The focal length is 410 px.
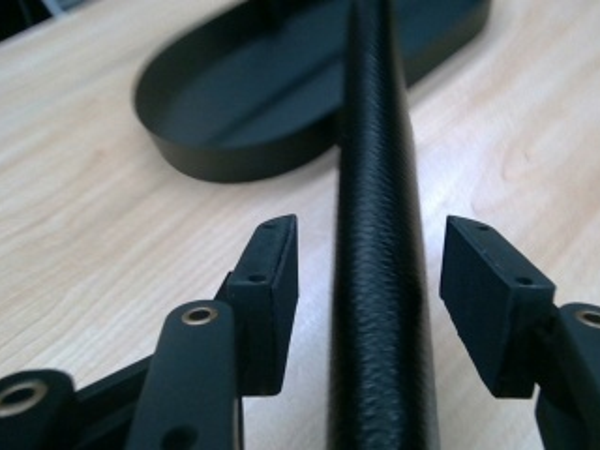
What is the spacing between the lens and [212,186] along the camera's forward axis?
25.5cm

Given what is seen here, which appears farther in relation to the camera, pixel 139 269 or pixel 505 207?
pixel 139 269

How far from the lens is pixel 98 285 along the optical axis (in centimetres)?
22.7

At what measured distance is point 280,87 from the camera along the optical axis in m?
0.304

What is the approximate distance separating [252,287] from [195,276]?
151 mm

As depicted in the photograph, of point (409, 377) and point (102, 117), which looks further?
point (102, 117)

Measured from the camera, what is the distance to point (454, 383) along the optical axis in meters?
0.164

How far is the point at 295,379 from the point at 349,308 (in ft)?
0.331

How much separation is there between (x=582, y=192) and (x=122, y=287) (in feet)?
0.818

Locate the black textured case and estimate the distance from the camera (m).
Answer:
[375, 246], 0.100 m

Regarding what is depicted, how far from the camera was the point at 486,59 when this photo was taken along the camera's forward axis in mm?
280

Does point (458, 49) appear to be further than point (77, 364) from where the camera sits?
Yes

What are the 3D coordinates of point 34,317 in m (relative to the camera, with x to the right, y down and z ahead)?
(-0.138, 0.049, 0.223)

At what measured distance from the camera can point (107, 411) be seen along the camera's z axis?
0.066 metres

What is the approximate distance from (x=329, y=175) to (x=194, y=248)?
0.289 feet

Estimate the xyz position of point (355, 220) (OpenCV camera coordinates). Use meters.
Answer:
(0.015, -0.001, 0.111)

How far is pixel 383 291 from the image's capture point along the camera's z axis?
9.1 cm

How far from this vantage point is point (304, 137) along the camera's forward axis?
0.771 feet
